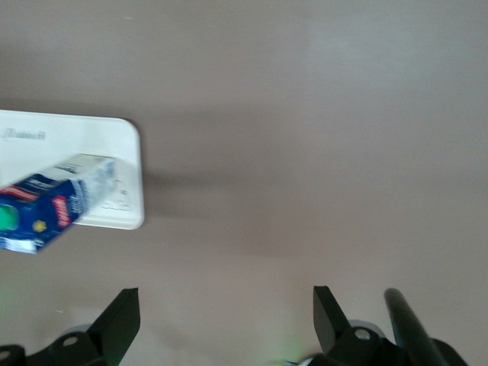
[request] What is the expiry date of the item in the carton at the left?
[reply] I can't tell its expiry date from this photo.
[request] Tell me how to nudge the arm so it's aiming right at the milk seen at x=45, y=207. Roughly is fine.
[reply] The offset is 26 centimeters to the left and 0 centimeters up.
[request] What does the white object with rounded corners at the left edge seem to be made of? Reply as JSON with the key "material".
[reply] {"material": "plastic"}
[request] What's the approach distance from the fingertips to the milk seen at x=45, y=207? Roughly is fine.
[reply] Looks like 24 centimeters.
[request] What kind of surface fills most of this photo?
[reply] It is a plain, smooth, slightly shiny surface in a greyish-beige colour.
